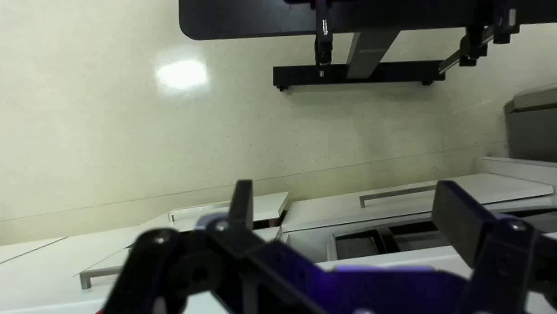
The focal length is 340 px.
Please tell me the depth of the point at (372, 284) as seen from the camera.
9.0cm.
I'm trying to figure out if the point at (49, 267) or the point at (23, 173) is closer to the camera. Which?
The point at (49, 267).
quick q: the point at (405, 176) farther from cam than the point at (381, 13)? Answer yes or no.
Yes.
How far off is the point at (476, 130) from whoever took this picture?
117.7cm.
What's the z-distance of the point at (328, 151) from the camera?
120.9cm.
how far is the point at (49, 267) from the point at (381, 13) in real life
95.4cm.
